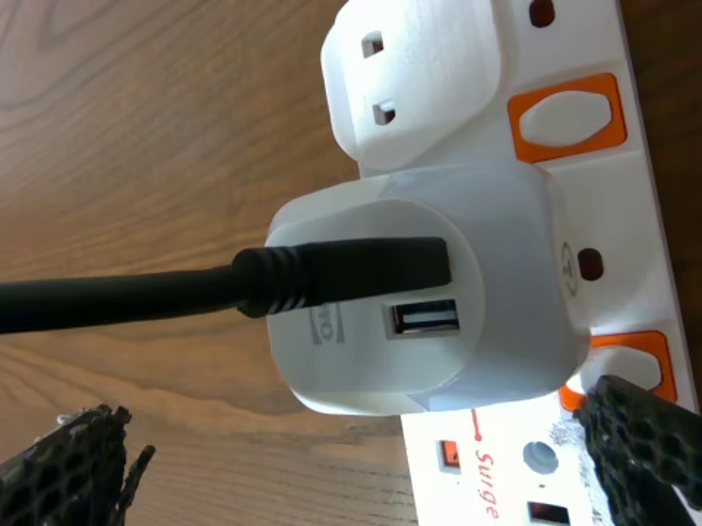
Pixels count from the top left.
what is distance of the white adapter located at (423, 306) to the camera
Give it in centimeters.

about 8.9cm

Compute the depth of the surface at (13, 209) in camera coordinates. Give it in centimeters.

about 34.7cm

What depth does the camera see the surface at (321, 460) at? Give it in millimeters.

about 180mm

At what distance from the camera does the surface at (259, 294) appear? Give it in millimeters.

about 56mm

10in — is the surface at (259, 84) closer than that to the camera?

yep

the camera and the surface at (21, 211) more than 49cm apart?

nope

